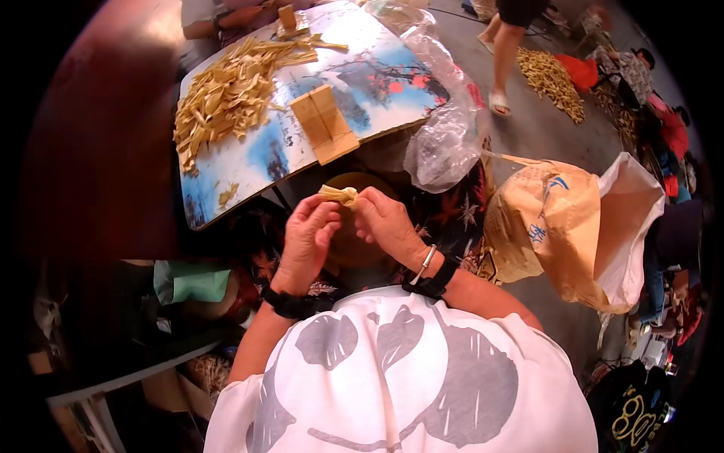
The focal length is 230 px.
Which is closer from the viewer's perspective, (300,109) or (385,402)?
(385,402)

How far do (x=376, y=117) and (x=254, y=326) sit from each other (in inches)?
15.93

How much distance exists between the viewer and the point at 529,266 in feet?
1.94

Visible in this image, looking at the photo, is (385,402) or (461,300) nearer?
(385,402)

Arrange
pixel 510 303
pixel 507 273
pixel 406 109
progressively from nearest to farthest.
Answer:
pixel 510 303 → pixel 406 109 → pixel 507 273

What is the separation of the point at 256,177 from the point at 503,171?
3.004 feet

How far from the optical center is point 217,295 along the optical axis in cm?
67.8

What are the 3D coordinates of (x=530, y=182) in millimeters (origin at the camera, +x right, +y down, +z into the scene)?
(483, -183, 518)

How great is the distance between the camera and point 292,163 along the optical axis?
0.37m

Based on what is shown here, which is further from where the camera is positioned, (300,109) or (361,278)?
(361,278)

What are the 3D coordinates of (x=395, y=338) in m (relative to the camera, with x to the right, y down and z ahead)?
(0.035, 0.095, 0.227)

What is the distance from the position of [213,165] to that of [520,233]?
76.5 cm

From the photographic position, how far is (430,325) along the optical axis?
0.24 m

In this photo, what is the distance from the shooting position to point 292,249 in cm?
32.5

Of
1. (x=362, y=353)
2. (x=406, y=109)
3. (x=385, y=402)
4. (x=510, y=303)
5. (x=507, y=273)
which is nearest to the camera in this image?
(x=385, y=402)

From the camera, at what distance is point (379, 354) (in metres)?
0.21

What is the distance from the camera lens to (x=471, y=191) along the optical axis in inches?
15.61

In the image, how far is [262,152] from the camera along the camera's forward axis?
38.1 centimetres

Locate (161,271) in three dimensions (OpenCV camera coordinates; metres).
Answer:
(-0.661, 0.082, 0.554)

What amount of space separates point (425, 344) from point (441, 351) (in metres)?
0.02

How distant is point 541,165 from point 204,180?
75.1 cm

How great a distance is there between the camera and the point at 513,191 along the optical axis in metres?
0.56

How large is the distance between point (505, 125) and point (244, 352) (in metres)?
1.26
